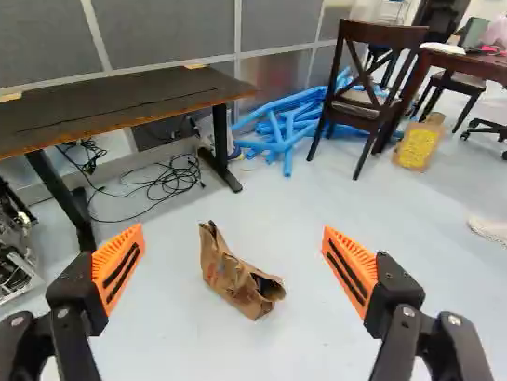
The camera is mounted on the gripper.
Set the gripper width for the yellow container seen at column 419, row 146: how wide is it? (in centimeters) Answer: Around 24.0 centimeters, I'd say.
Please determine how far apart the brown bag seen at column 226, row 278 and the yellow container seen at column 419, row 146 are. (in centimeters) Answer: Straight line: 166.0 centimeters.
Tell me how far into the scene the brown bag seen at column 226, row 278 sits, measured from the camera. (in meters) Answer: I'd say 0.861 meters.
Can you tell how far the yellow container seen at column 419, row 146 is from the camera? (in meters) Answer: Close to 1.581 meters.
